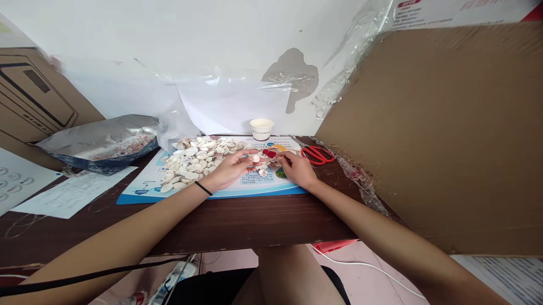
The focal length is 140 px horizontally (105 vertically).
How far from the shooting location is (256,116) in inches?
16.67

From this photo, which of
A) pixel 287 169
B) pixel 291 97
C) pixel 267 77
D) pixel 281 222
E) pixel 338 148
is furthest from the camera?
pixel 338 148

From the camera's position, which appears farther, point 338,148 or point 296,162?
point 338,148

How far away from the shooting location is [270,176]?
1.113 feet

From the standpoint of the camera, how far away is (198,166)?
0.336 metres

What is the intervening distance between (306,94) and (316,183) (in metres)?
0.316

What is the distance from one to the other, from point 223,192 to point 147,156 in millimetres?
273

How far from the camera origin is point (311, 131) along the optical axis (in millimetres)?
501

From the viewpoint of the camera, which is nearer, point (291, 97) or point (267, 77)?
point (267, 77)

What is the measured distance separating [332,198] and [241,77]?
0.416 meters

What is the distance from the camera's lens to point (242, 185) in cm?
30.5

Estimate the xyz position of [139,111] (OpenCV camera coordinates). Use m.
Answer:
(-0.371, -0.160, 0.385)

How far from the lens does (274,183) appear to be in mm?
317

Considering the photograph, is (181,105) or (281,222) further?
(181,105)

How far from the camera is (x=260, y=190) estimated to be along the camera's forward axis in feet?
0.975

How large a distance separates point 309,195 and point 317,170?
101 millimetres

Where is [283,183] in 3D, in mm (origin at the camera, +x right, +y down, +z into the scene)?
(34, 94, 319)

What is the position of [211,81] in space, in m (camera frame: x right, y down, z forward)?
(-0.143, -0.233, 0.332)

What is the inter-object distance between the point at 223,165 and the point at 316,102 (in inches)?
13.81

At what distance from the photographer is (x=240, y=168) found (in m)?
0.282

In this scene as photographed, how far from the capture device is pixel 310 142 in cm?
47.6

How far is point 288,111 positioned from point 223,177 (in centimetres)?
31.9

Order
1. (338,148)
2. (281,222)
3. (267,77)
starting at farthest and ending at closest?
(338,148)
(267,77)
(281,222)
